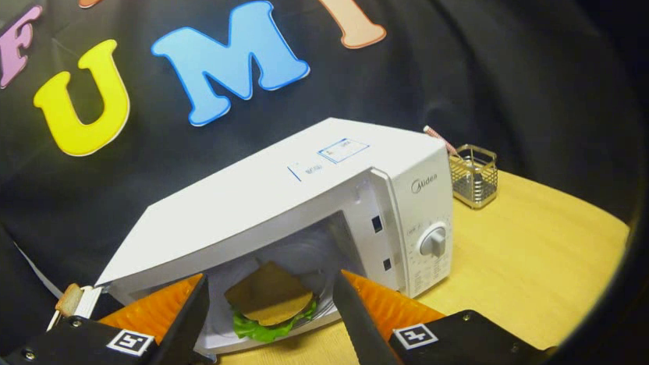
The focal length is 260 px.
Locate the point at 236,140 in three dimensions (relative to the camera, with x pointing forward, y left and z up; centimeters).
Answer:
(60.3, 21.6, 12.1)

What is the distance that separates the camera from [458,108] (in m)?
0.680

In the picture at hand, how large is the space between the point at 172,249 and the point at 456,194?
1.693 ft

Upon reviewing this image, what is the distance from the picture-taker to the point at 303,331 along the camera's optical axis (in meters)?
0.301

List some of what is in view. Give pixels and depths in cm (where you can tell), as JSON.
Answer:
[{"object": "sandwich", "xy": [269, 300], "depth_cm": 29.1}, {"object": "small wire basket", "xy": [475, 177]}, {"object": "wooden table", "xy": [537, 276]}, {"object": "white microwave", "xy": [310, 188], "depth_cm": 23.2}]

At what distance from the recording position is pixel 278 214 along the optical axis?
0.206 metres

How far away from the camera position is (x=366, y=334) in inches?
3.51

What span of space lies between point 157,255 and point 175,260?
3.2cm

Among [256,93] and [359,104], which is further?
[359,104]

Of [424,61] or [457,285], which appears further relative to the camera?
[424,61]

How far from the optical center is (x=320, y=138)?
1.237ft

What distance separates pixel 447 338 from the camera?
6.8cm

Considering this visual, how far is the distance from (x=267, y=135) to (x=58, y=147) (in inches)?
24.51

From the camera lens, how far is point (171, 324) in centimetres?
7.6

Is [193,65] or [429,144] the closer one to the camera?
[429,144]

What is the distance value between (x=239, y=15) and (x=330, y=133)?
1.563 feet

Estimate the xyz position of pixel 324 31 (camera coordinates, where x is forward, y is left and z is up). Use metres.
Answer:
(0.580, -0.023, 0.464)

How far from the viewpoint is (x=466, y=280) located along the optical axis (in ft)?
1.052
